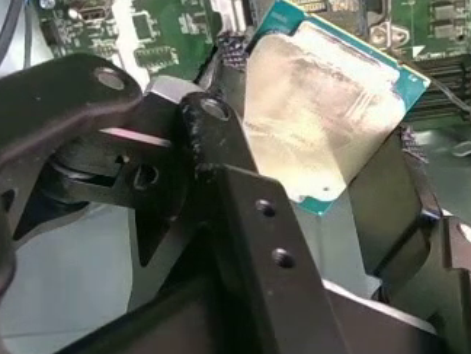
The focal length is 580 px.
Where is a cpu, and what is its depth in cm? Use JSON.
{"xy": [321, 114], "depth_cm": 14.6}
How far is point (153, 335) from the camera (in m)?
0.067
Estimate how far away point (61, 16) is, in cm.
30.7
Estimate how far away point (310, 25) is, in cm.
13.4
